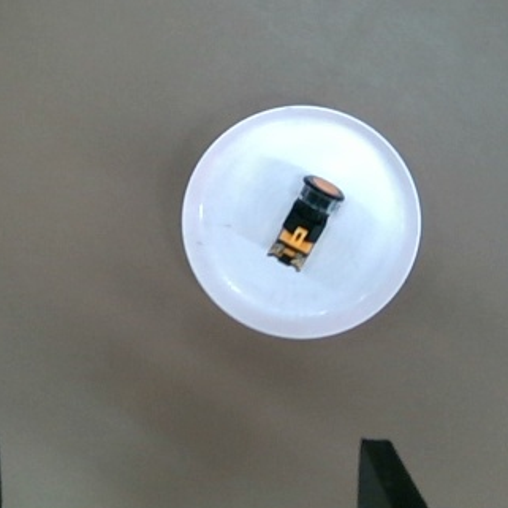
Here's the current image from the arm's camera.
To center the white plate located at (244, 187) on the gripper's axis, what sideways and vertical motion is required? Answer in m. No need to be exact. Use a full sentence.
Aligning the claw with the white plate located at (244, 187) in gripper coordinates takes 0.03 metres right and 0.06 metres up.
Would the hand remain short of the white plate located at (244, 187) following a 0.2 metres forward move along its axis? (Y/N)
Y
